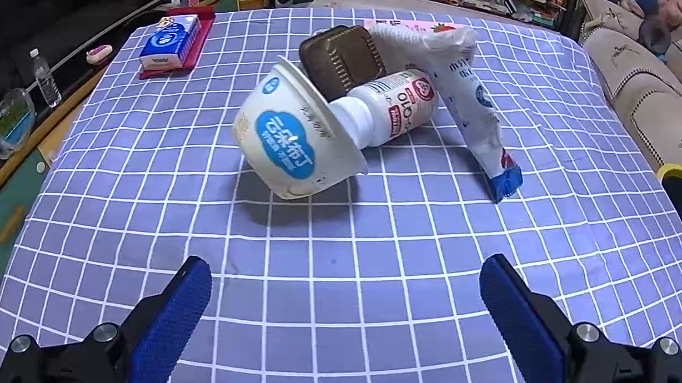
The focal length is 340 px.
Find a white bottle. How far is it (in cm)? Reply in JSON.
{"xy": [382, 109], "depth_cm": 23.9}
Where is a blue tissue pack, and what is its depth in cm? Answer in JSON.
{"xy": [166, 49], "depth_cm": 33.2}
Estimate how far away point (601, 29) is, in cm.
146.3
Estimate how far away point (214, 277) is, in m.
0.19
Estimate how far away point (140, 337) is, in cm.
6.5
